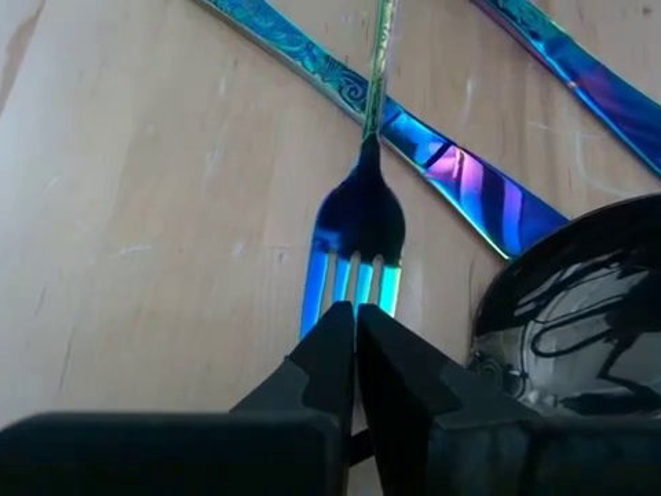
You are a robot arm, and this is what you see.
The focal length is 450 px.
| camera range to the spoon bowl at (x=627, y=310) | 9.6 centimeters |
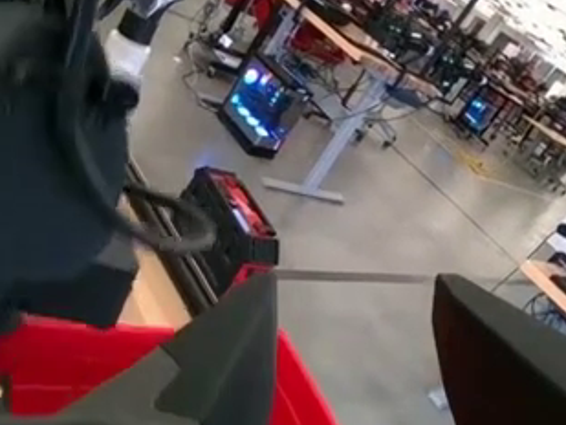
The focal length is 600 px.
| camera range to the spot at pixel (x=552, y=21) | 495.3 centimeters |
